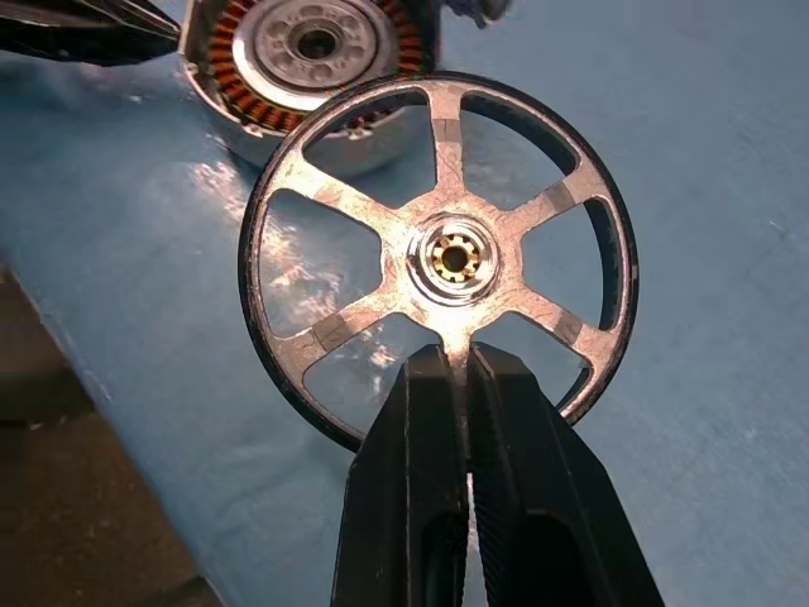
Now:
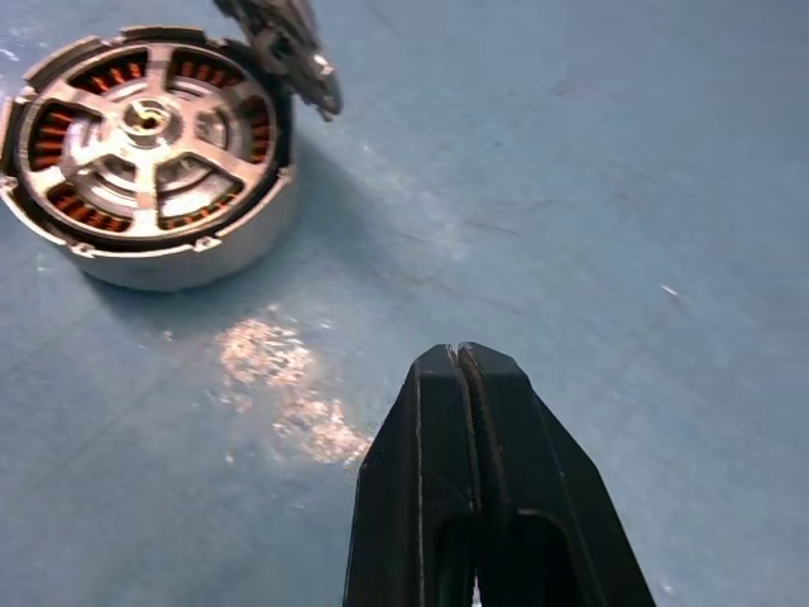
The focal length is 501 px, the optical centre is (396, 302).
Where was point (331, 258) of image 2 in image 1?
hidden
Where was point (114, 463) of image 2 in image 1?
hidden
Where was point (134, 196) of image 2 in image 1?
[286, 91]
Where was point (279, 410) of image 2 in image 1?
hidden
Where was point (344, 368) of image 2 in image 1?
hidden
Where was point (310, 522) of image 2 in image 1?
hidden
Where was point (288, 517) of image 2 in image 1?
hidden
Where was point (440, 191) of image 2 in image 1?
hidden
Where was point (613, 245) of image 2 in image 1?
[718, 180]
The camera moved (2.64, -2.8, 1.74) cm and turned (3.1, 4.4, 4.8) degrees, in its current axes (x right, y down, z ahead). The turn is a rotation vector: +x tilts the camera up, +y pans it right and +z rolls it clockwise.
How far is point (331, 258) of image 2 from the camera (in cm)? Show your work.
Same point in image 1: hidden, so can't triangulate
Estimated depth: about 19.3 cm
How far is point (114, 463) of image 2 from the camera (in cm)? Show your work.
Same point in image 1: hidden, so can't triangulate
Estimated depth: about 15.8 cm
